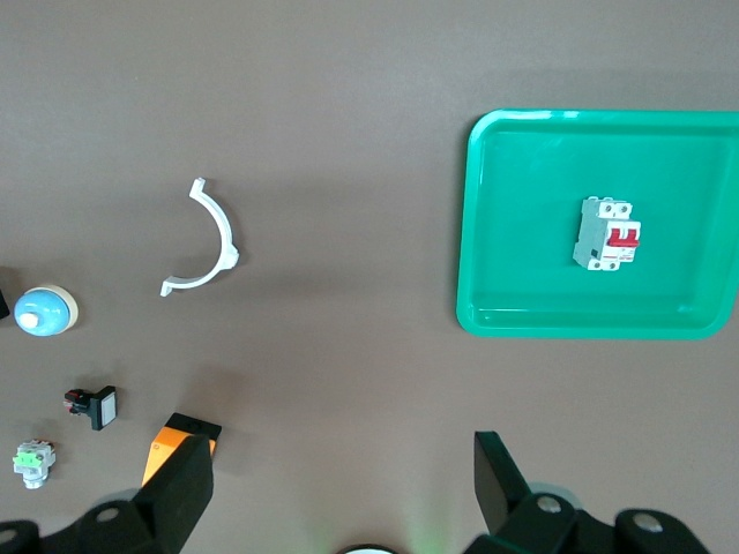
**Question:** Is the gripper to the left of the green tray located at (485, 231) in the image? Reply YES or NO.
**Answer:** YES

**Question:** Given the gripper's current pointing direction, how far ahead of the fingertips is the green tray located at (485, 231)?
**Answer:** ~38 cm

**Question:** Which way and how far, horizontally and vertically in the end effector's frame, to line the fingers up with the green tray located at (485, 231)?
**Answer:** right: 15 cm and up: 7 cm

